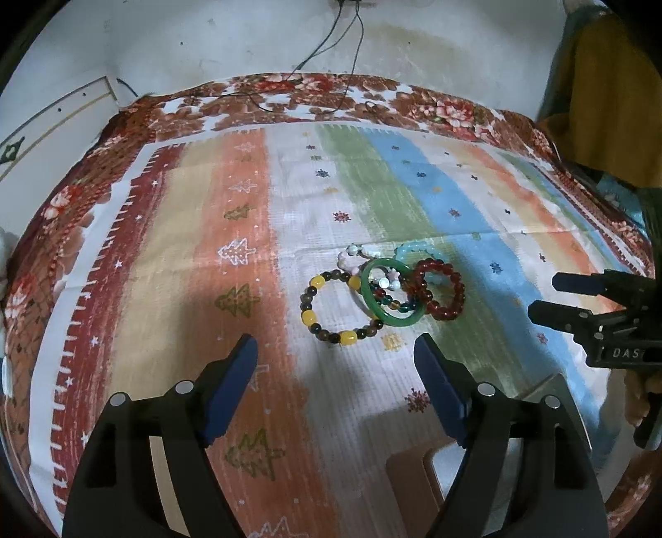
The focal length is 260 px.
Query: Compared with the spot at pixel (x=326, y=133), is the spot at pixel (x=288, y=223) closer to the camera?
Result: yes
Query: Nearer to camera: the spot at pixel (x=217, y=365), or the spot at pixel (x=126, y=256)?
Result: The spot at pixel (x=217, y=365) is in front.
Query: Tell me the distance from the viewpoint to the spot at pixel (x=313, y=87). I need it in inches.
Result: Roughly 28.6 inches from the viewpoint.
